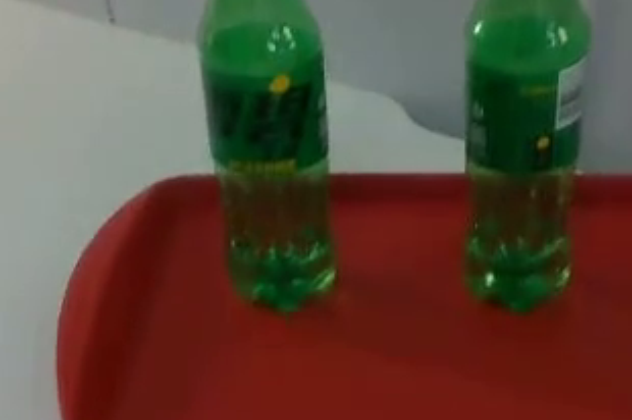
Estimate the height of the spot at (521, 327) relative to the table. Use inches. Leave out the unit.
0.0
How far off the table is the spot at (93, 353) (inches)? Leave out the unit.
0.8
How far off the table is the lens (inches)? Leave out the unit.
17.6
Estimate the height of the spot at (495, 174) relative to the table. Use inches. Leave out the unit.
3.6
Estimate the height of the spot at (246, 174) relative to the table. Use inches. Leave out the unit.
3.8
